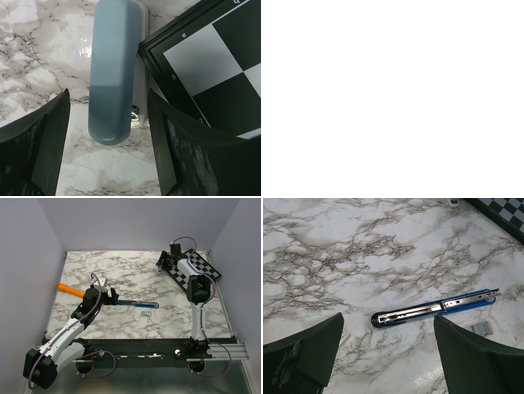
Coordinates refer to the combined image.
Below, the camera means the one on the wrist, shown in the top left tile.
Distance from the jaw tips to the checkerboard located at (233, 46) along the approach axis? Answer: 1.1 centimeters
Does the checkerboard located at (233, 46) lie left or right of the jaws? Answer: Right
